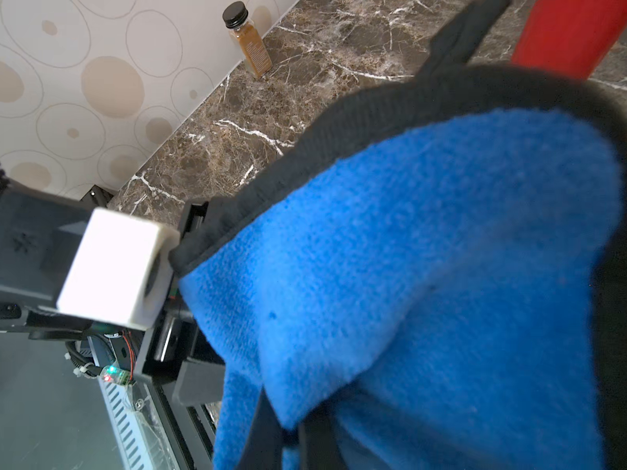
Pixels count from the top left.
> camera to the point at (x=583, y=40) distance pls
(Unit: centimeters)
~22.4cm
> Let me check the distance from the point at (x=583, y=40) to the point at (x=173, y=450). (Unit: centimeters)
~56.2cm
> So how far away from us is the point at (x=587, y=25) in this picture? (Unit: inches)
~8.5in
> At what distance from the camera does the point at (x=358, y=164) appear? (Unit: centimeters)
~5.9cm
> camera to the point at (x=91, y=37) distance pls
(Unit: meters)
~0.416m
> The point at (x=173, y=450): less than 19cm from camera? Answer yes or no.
no
